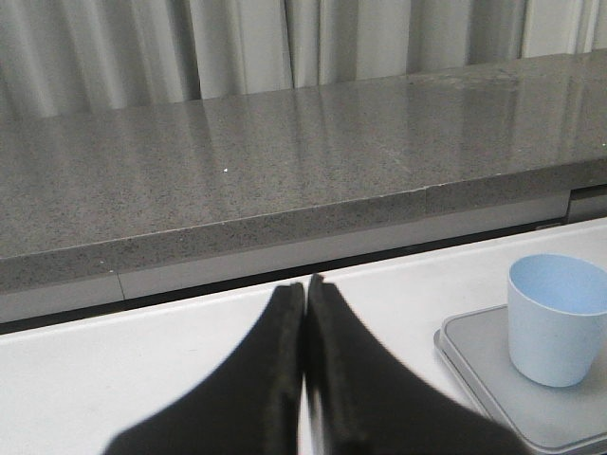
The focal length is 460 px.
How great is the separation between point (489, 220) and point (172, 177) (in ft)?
1.433

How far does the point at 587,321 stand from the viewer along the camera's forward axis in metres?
0.315

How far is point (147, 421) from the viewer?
0.207ft

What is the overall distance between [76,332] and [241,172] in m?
0.281

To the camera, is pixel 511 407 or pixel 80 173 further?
pixel 80 173

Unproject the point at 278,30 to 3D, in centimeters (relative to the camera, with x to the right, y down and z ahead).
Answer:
(-5.8, -39.5, 104.9)

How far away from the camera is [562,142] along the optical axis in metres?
0.655

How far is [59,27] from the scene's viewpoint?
0.975 meters

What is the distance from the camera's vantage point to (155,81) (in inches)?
42.17

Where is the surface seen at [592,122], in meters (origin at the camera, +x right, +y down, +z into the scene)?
(0.443, -0.129, 0.722)

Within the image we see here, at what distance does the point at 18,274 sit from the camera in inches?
19.59

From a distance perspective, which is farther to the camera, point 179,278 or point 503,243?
point 503,243

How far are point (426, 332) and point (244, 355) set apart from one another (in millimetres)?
431

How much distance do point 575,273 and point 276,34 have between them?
0.859 metres

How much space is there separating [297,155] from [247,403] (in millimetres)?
636

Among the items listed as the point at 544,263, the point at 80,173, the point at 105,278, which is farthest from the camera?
the point at 80,173

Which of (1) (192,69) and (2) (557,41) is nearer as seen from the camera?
(1) (192,69)

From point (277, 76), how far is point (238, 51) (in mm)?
103

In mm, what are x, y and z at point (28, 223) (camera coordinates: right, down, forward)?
(-326, 20, 556)

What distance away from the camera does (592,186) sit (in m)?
0.637

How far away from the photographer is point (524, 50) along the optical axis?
1207 mm

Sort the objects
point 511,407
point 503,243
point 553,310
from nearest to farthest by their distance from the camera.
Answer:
1. point 553,310
2. point 511,407
3. point 503,243

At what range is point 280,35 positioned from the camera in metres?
1.054
